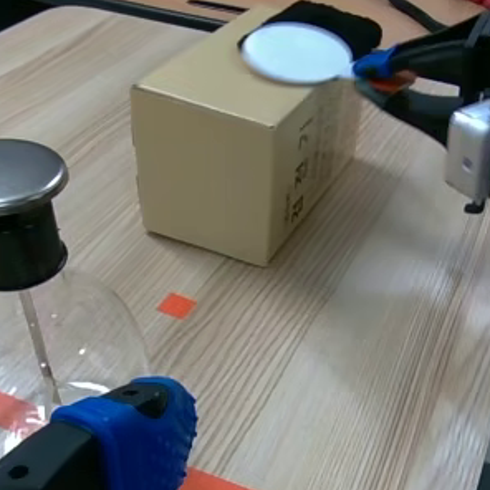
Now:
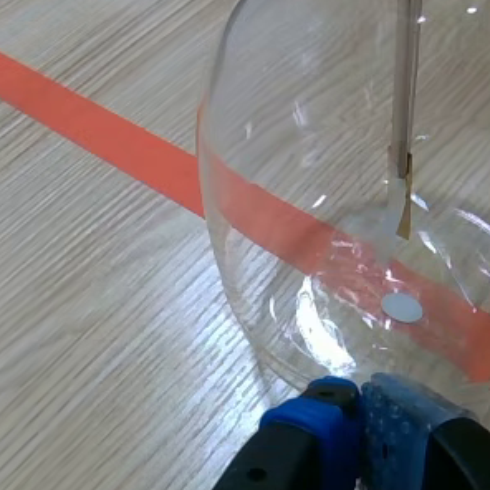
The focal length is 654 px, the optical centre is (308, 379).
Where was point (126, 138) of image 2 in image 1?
out of view
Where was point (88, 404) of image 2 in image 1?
out of view
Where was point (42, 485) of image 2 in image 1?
out of view
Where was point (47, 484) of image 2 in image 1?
out of view
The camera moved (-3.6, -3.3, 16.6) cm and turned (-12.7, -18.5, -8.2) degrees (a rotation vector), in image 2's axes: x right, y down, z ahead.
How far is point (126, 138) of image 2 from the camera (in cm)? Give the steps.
In image 1: out of view, so can't triangulate
Depth by eye ≈ 24.0 cm
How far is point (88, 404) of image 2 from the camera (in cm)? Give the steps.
In image 1: out of view, so can't triangulate
Depth by eye ≈ 18.5 cm
